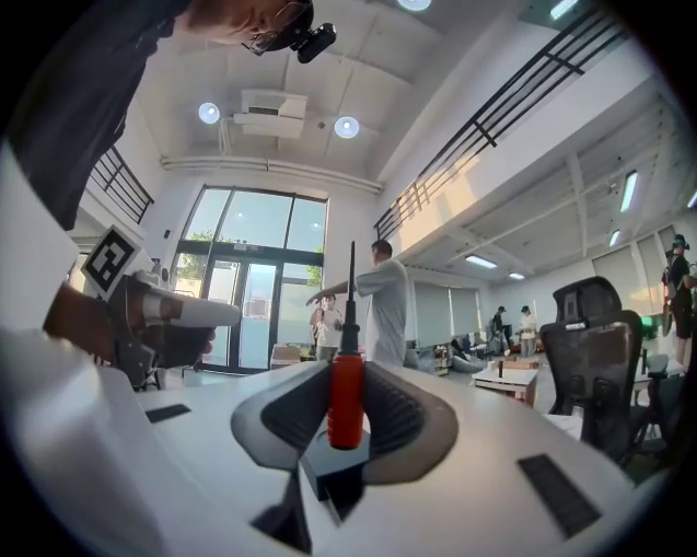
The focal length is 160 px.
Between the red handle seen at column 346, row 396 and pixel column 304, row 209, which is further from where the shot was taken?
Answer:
Pixel column 304, row 209.
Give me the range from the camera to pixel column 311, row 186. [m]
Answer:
4.043 m.
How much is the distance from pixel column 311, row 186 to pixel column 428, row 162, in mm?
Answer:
2922 mm.
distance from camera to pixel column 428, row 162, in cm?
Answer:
260.8 cm.
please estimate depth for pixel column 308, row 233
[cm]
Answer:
394.0 cm.
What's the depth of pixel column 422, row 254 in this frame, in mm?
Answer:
3460 mm.
